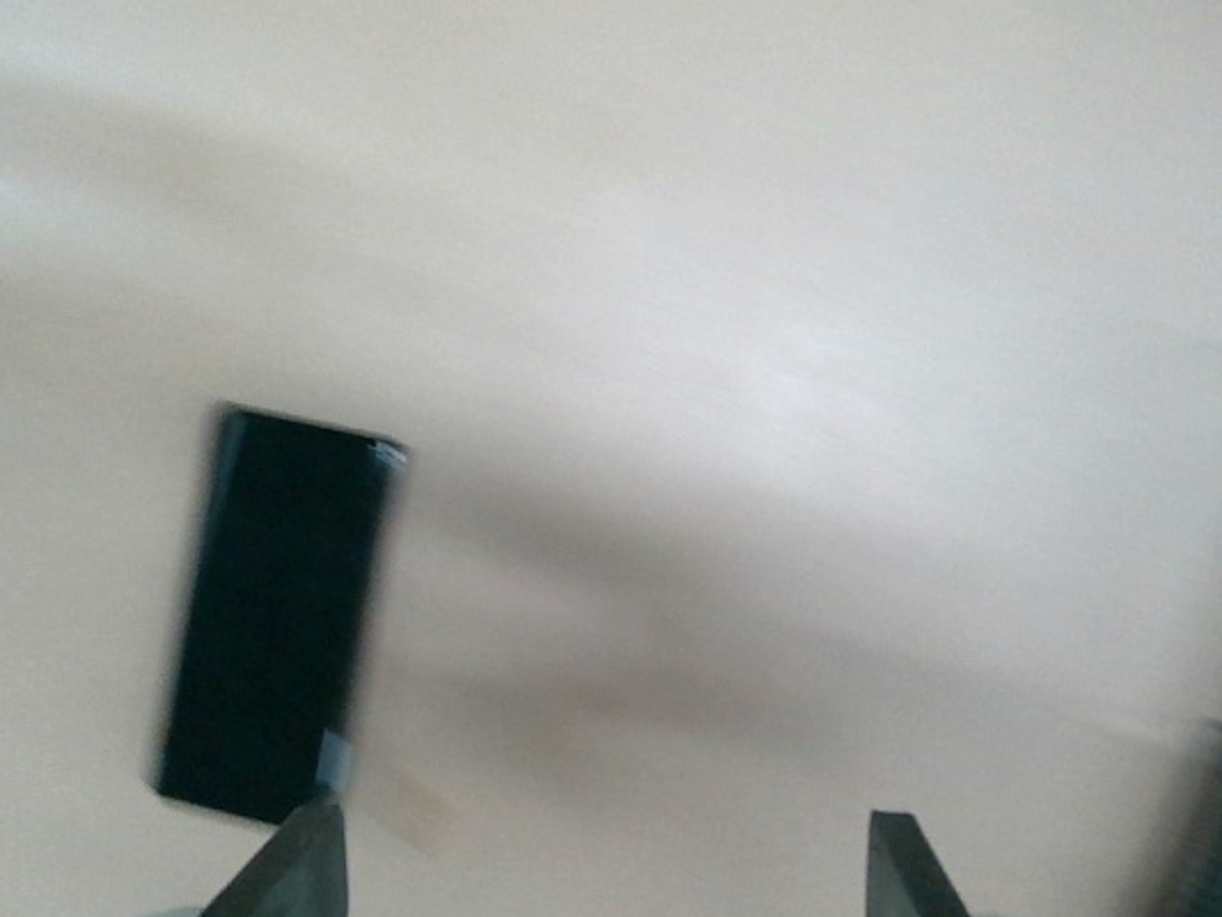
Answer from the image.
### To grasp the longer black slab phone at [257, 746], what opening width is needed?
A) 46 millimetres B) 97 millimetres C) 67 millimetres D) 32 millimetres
C)

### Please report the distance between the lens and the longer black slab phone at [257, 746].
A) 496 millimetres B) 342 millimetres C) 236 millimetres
B)

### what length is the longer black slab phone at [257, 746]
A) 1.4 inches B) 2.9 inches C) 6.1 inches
C)

